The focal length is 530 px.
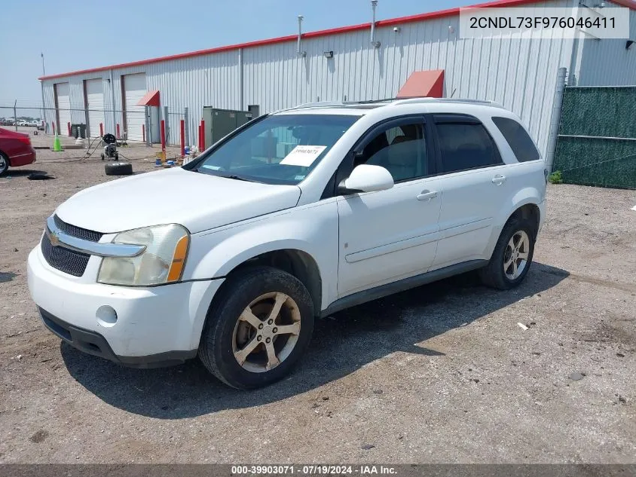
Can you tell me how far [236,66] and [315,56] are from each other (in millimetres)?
5136

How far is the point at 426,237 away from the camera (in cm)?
427

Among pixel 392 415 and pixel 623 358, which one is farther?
pixel 623 358

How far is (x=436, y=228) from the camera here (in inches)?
171

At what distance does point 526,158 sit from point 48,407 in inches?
183

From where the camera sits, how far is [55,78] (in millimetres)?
39486

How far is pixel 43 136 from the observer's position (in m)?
39.0

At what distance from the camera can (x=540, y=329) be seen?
14.7 feet

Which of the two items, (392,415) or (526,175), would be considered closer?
(392,415)

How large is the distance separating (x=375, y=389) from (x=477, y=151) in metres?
2.51

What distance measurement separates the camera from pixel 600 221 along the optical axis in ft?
29.5

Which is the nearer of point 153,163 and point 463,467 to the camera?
point 463,467

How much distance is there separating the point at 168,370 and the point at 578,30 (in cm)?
1269

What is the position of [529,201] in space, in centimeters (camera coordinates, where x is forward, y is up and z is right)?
(522, 36, 209)

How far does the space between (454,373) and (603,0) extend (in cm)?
1284

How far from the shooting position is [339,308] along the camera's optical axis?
3.81 meters

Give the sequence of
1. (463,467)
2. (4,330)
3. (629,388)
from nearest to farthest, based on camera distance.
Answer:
(463,467)
(629,388)
(4,330)

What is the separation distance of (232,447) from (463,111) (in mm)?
3505

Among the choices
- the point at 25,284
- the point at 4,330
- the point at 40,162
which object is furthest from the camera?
the point at 40,162

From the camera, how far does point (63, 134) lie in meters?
40.0

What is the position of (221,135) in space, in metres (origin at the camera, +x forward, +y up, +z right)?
(16.84, 3.29, -3.09)

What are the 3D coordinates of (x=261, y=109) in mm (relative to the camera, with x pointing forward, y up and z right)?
(21780, 5311, -2313)

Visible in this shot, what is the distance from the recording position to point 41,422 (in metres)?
3.04
